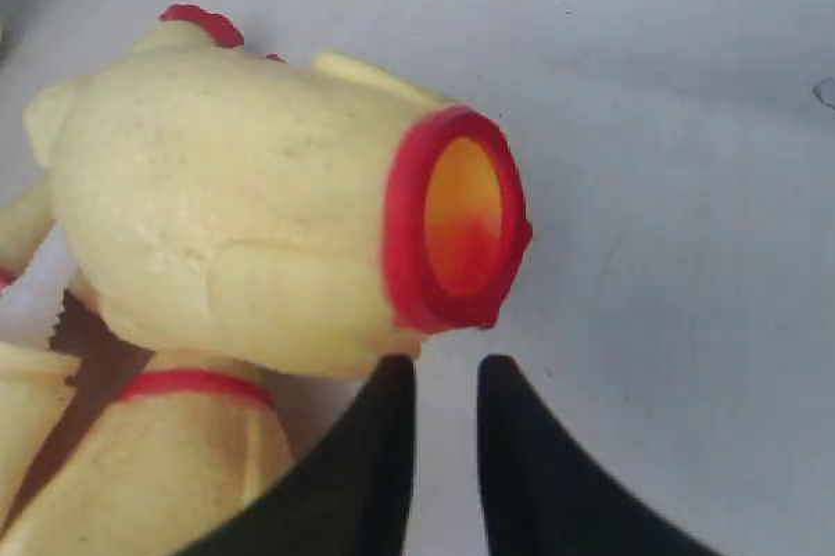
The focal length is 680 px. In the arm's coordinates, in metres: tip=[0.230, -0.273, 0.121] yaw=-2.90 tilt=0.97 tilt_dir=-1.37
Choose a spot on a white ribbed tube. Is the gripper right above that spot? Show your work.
White ribbed tube: pixel (32, 301)
Spot straight below the gripper: (423, 548)
Error right in the picture: about -0.119 m
Error up in the picture: about 0.054 m
Picture right, in the arm's axes = (cos(yaw), sin(yaw)) = (cos(-2.90), sin(-2.90)) = (-0.971, -0.239)
Picture up, in the arm's axes = (-sin(yaw), cos(yaw)) = (0.239, -0.971)
Move = error right * picture right + error up * picture up = -0.119 * (-0.971, -0.239) + 0.054 * (0.239, -0.971) = (0.128, -0.024) m
New position = tip + move = (0.230, -0.273) + (0.128, -0.024) = (0.358, -0.297) m
Length of the move = sqrt(0.128^2 + (-0.024)^2) = 0.130 m
Lined up (within 0.02 m)? 0.130 >= 0.02, so no
